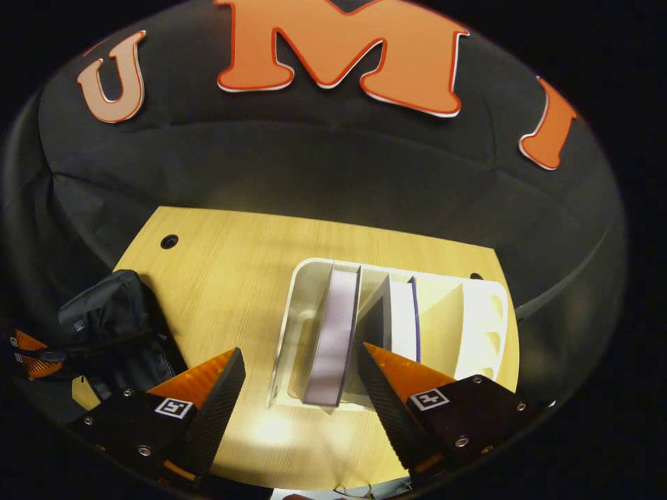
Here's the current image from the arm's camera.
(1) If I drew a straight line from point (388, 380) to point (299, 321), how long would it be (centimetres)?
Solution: The distance is about 32.3 centimetres.
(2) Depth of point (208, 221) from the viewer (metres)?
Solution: Its depth is about 0.544 metres.
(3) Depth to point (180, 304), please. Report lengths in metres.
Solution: Roughly 0.381 metres.
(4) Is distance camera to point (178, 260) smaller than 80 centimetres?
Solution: yes
